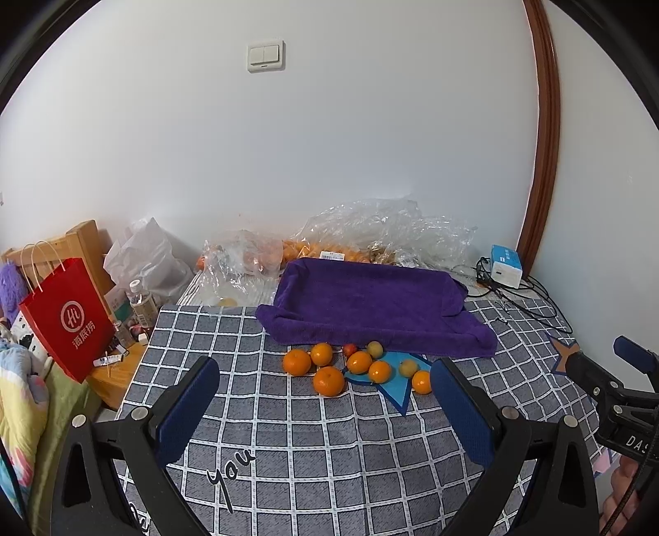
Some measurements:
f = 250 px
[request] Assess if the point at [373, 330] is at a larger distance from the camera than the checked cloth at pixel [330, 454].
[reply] Yes.
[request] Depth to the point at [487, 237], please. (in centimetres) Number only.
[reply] 65.4
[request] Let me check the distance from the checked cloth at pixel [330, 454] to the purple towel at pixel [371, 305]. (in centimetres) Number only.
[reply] 28.6
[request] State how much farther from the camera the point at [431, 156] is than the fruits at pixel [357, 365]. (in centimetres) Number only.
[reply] 20.8
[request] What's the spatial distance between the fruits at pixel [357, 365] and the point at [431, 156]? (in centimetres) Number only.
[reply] 53.3
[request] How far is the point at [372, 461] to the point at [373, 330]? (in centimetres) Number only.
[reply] 19.2
